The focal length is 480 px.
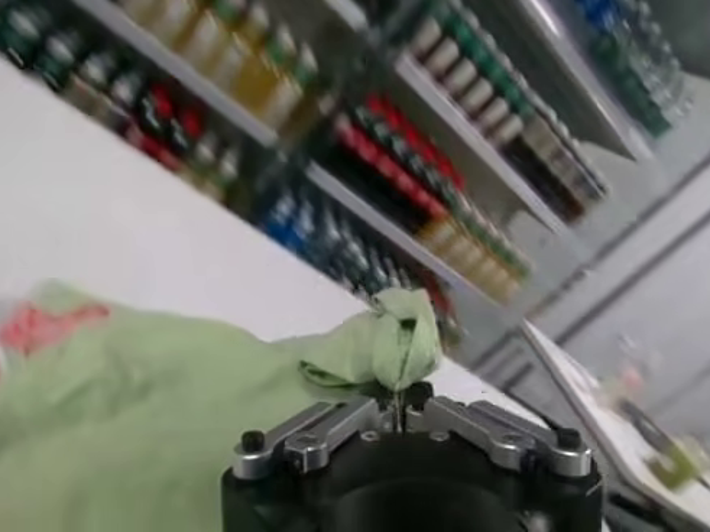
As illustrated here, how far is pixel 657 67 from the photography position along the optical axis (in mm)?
1518

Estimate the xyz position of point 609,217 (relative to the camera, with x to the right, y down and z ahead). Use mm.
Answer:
(882, -167, 1628)

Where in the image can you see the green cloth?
[395,340]

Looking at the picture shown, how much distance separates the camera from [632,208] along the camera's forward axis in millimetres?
1585

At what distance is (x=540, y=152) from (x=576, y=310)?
5.480ft

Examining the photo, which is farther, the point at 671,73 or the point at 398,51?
the point at 671,73

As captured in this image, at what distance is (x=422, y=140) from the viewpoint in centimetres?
144.1

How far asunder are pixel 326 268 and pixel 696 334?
2904mm

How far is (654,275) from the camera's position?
2.825 m

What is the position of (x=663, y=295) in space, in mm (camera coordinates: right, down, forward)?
(1922, 185, 2908)

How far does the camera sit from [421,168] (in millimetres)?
1436

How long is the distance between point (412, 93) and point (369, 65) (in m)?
0.465

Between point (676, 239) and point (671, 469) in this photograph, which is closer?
point (671, 469)

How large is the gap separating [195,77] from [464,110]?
0.741m

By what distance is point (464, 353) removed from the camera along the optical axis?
1.807 metres

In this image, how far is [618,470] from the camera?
1139 millimetres

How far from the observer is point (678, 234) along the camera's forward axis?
8.903 ft

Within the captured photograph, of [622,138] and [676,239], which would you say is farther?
[676,239]
